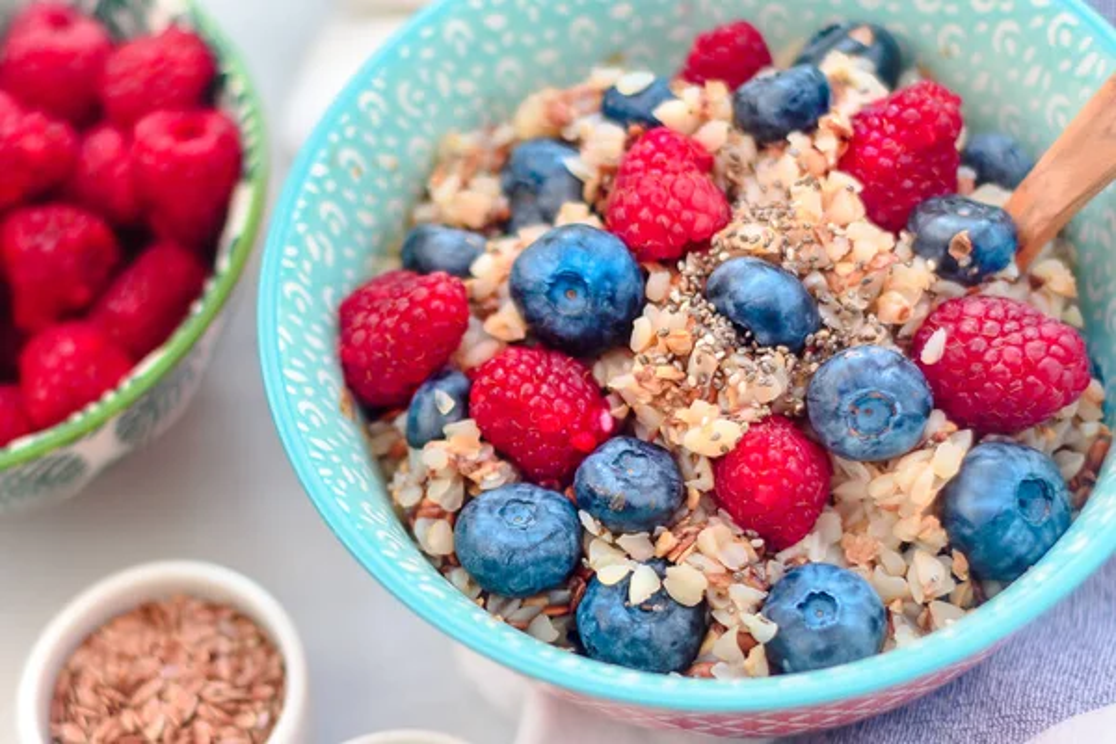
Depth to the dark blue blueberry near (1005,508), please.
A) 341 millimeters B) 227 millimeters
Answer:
B
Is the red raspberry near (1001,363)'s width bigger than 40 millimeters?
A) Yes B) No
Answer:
B
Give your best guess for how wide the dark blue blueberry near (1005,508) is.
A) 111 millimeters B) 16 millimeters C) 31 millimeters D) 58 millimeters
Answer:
B
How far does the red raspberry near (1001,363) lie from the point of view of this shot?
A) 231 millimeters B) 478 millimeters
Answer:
A
